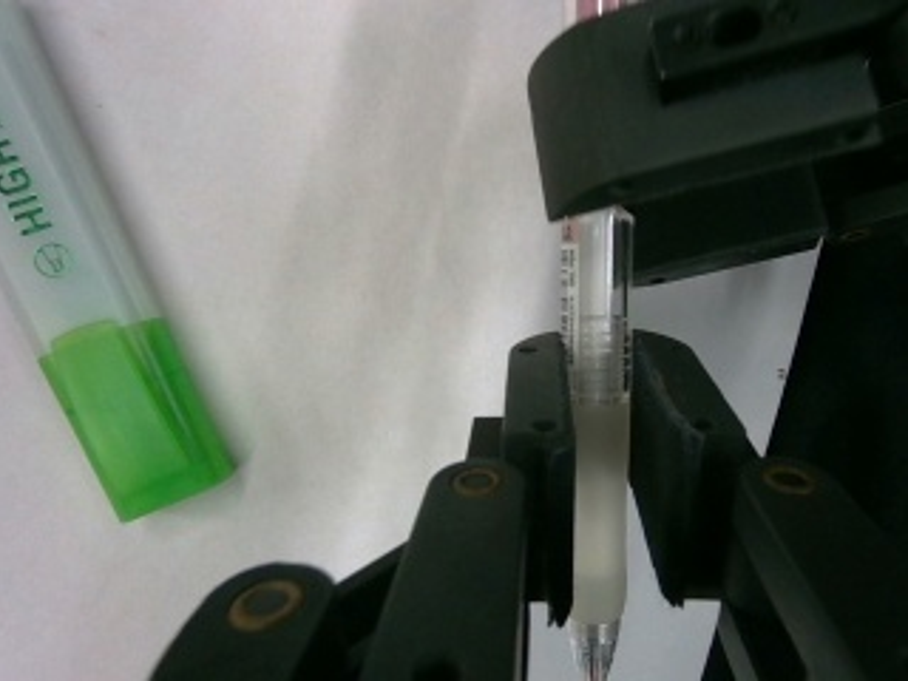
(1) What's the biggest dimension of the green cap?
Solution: 41 mm.
